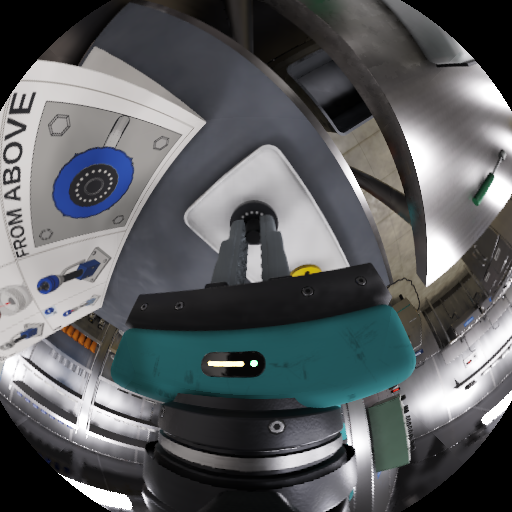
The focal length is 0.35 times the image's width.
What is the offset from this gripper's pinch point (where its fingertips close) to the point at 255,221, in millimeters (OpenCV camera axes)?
(1, -4, -5)

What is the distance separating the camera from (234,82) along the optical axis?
91mm

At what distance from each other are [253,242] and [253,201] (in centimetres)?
3.5

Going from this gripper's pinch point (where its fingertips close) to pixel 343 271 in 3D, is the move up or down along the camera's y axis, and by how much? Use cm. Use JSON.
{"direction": "down", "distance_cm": 3.0}

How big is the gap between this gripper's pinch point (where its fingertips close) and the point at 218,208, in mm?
40

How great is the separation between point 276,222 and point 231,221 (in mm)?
39

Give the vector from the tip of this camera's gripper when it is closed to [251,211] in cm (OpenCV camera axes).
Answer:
(-0.2, -1.3, -0.5)

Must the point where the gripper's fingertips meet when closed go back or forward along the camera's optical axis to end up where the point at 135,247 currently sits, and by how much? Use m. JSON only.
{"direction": "forward", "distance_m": 0.040}

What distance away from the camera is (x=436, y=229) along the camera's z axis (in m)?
0.118

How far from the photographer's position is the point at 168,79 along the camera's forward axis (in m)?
0.082

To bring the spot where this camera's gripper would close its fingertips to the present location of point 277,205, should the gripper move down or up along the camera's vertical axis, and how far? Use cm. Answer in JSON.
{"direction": "up", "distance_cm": 2.2}

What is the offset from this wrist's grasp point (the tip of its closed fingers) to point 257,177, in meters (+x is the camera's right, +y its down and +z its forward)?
(0.003, -0.043, -0.009)

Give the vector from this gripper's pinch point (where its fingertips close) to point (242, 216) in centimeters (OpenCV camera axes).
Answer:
(-1.0, -0.9, -0.2)

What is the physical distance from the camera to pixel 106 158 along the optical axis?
0.073 meters

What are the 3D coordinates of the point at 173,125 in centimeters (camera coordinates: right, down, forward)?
(-5.8, -9.2, 9.1)

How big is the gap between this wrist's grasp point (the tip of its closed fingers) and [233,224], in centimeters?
2.0

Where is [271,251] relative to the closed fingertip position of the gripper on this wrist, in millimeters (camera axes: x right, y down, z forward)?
(11, 22, -49)

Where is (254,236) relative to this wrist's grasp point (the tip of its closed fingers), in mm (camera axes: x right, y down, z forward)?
(1, 9, -13)

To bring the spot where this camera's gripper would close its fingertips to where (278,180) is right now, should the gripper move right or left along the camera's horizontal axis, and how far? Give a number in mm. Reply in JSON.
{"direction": "right", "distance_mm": 21}

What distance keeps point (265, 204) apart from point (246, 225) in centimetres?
2.4
